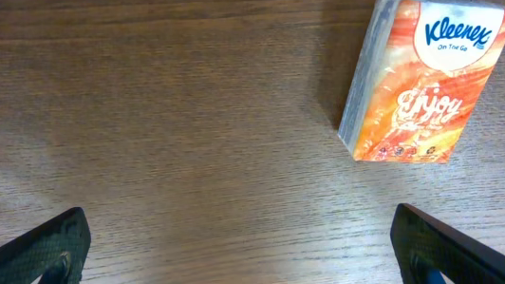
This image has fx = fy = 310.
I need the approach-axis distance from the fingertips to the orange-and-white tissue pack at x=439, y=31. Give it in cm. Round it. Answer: 5
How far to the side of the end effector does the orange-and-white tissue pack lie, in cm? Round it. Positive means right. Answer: 8
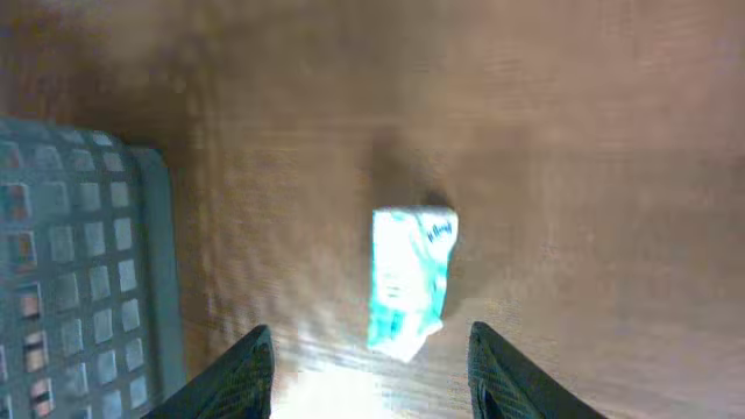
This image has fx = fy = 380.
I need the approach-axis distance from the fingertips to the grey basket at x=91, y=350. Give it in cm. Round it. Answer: 15
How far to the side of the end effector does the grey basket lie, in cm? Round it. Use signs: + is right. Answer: -23
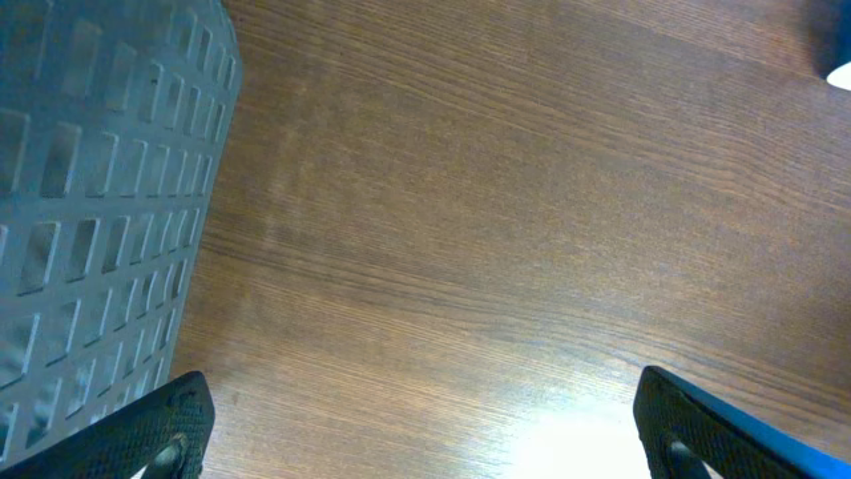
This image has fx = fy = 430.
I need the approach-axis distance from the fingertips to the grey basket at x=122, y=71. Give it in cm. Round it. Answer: 12
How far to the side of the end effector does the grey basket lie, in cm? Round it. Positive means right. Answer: -12
